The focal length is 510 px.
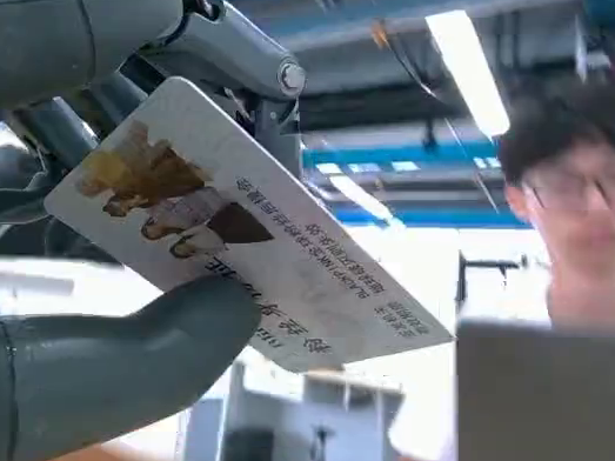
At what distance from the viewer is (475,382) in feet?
0.816

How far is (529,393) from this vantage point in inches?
9.40

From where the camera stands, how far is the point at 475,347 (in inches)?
9.77

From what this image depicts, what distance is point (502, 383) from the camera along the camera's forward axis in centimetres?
24.4

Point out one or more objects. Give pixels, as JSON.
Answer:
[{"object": "white card", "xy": [268, 242]}]

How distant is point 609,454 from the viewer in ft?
0.741

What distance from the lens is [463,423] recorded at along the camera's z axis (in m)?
0.251

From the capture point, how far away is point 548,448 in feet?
0.774
